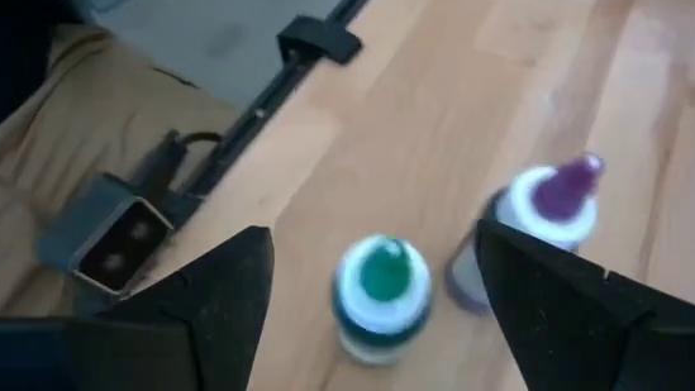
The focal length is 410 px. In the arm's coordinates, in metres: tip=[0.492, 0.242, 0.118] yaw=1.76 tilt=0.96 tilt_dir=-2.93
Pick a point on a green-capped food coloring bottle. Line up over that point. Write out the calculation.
Green-capped food coloring bottle: at (380, 290)
Spot straight below the gripper: (379, 237)
Gap right in the image ≈ 0.000 m
Gap up in the image ≈ -0.011 m
Image right, in the arm's axes = (cos(yaw), sin(yaw)) = (cos(1.76), sin(1.76)) = (-0.188, 0.982)
Image up, in the arm's axes = (-sin(yaw), cos(yaw)) = (-0.982, -0.188)
Move = gap right × image right + gap up × image up = 0.000 × (-0.188, 0.982) + (-0.011) × (-0.982, -0.188) = (0.011, 0.002) m
Target = tip + move = (0.492, 0.242) + (0.011, 0.002) = (0.503, 0.244) m
Length of the move = √(0.011² + 0.002²) = 0.011 m
Lined up before moving (within 0.02 m)? 0.011 < 0.02, so yes
